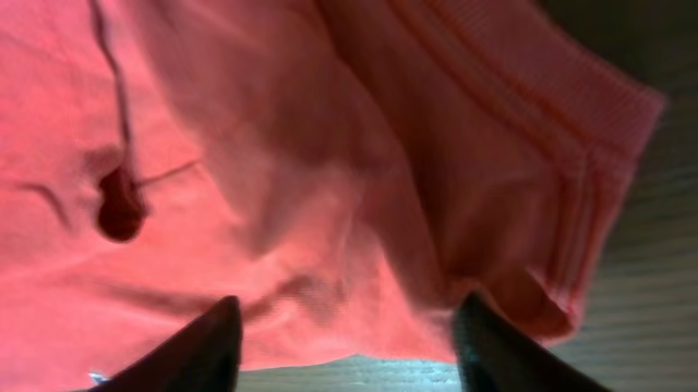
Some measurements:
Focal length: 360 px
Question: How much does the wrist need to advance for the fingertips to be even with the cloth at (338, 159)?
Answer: Around 0.9in

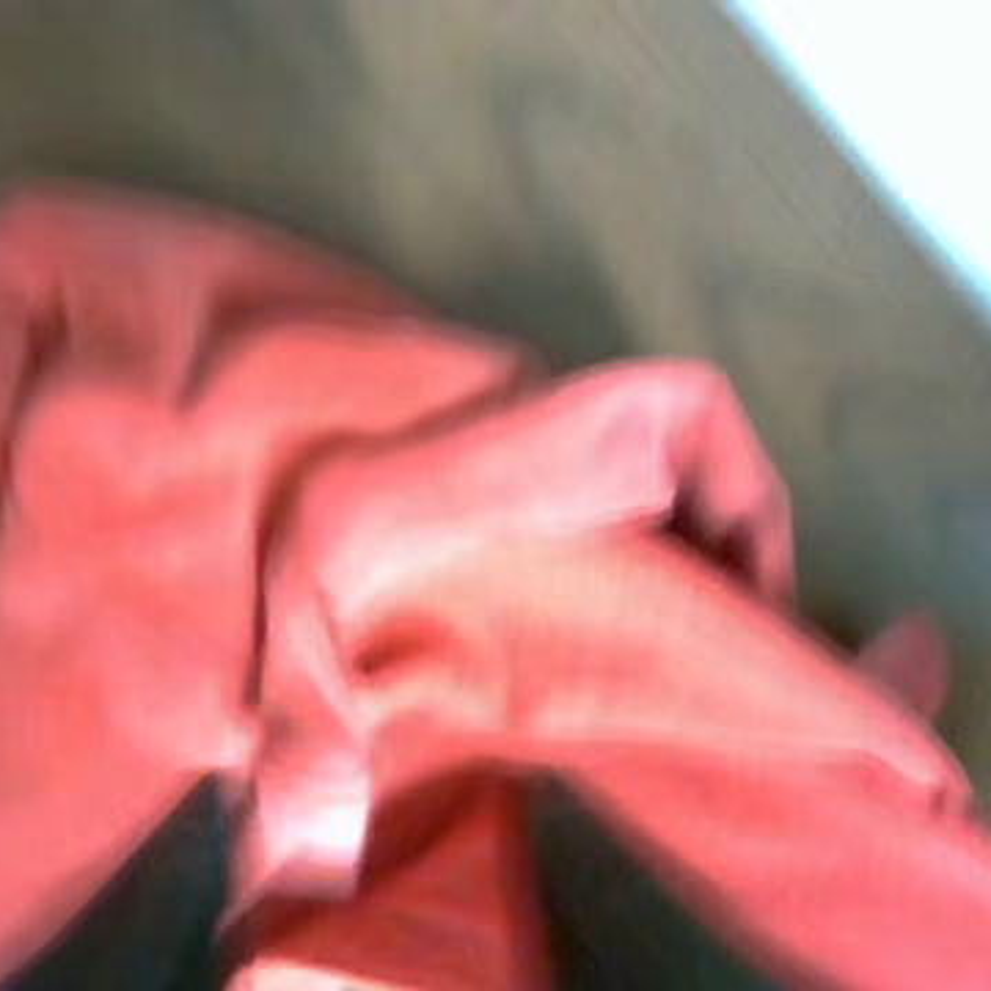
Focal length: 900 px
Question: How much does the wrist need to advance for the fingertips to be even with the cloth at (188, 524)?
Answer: Around 4.1in

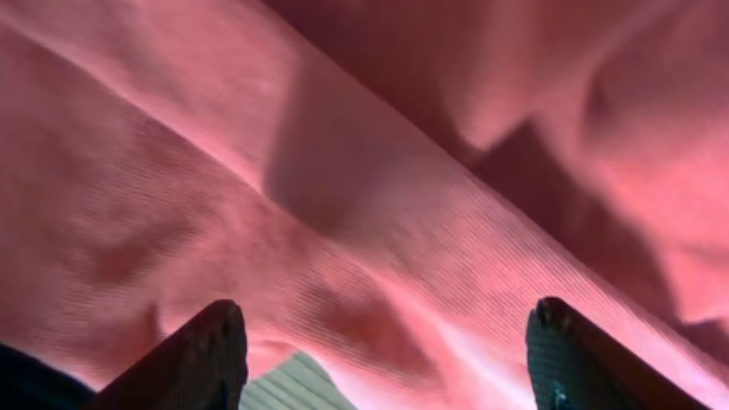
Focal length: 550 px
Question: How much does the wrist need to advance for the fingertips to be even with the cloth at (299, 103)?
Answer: Around 1.1in

